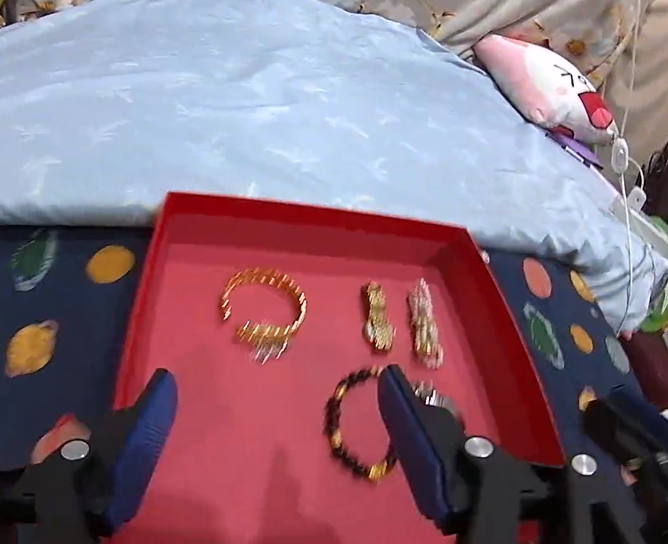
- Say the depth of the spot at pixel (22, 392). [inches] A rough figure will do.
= 7
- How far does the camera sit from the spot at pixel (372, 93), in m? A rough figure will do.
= 0.54
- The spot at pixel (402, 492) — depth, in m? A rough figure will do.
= 0.20
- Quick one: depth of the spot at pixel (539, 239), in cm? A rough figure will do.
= 39
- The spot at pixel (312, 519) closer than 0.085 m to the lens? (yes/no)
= No
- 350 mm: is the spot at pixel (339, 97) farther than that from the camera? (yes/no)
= Yes
